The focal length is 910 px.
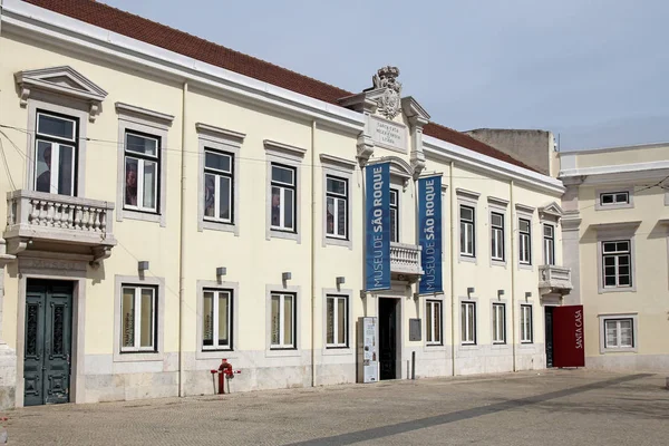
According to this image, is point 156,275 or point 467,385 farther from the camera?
point 467,385

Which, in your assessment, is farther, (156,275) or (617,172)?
(617,172)

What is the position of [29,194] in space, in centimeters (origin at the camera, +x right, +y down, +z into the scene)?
(-551, -51, 1647)

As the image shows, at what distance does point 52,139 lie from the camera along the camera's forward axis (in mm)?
17750

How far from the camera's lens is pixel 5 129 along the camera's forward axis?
662 inches

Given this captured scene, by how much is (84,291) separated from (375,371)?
9991 mm

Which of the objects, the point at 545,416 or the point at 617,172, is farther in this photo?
the point at 617,172

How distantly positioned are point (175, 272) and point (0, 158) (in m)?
4.75

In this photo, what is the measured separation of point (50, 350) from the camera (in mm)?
17516

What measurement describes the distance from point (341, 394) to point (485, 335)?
1159 cm

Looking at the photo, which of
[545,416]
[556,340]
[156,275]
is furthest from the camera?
[556,340]

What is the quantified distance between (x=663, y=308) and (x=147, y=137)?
2275 cm

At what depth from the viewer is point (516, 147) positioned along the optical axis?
38.9 metres

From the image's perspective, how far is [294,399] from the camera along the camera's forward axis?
63.0 feet

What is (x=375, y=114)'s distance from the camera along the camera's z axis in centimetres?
2653

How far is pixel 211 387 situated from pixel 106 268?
3.92 metres

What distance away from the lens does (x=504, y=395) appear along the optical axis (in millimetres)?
21078

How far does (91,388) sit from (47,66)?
20.8ft

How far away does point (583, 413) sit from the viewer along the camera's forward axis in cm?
1702

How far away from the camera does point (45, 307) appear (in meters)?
17.5

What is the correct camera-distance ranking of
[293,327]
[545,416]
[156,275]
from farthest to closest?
[293,327] → [156,275] → [545,416]

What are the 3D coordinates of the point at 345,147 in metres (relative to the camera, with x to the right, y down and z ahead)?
(0.29, -2.09, 25.25)

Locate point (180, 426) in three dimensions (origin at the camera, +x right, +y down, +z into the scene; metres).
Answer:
(-2.37, 3.12, 13.95)
